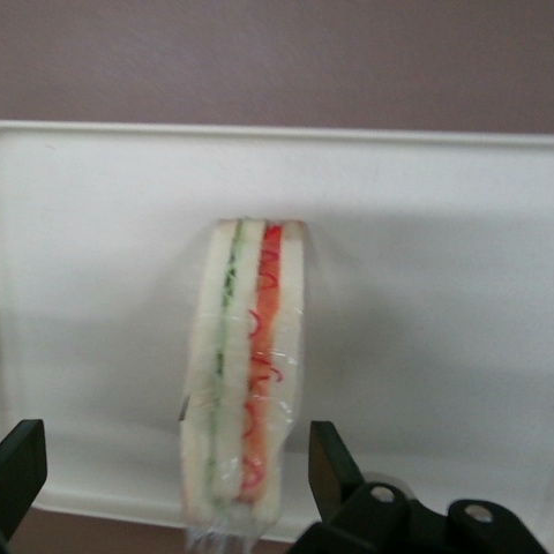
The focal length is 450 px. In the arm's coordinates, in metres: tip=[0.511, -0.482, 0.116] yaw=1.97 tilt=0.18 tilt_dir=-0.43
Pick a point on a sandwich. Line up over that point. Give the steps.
Sandwich: at (244, 368)
Spot straight below the gripper: (188, 404)
Gap right in the image ≈ 0.022 m
Gap up in the image ≈ 0.016 m
Image right, in the arm's axes = (cos(yaw), sin(yaw)) = (cos(1.97), sin(1.97)) = (-0.389, 0.921)
Image up, in the arm's axes = (-sin(yaw), cos(yaw)) = (-0.921, -0.389)
Move = gap right × image right + gap up × image up = 0.022 × (-0.389, 0.921) + 0.016 × (-0.921, -0.389) = (-0.023, 0.014) m
Target = tip + move = (0.511, -0.482) + (-0.023, 0.014) = (0.488, -0.468) m
Length of the move = √((-0.023)² + 0.014²) = 0.027 m
Lined up to begin with (within 0.02 m)? 0.027 ≥ 0.02, so no
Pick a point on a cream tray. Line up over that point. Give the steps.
Cream tray: at (73, 289)
Spot straight below the gripper: (188, 404)
Gap right in the image ≈ -0.089 m
Gap up in the image ≈ 0.016 m
Image right, in the arm's axes = (cos(yaw), sin(yaw)) = (cos(1.97), sin(1.97)) = (-0.389, 0.921)
Image up, in the arm's axes = (-sin(yaw), cos(yaw)) = (-0.921, -0.389)
Move = gap right × image right + gap up × image up = -0.089 × (-0.389, 0.921) + 0.016 × (-0.921, -0.389) = (0.020, -0.088) m
Target = tip + move = (0.511, -0.482) + (0.020, -0.088) = (0.531, -0.570) m
Length of the move = √(0.020² + (-0.088)²) = 0.090 m
Lined up to begin with (within 0.02 m)? 0.090 ≥ 0.02, so no
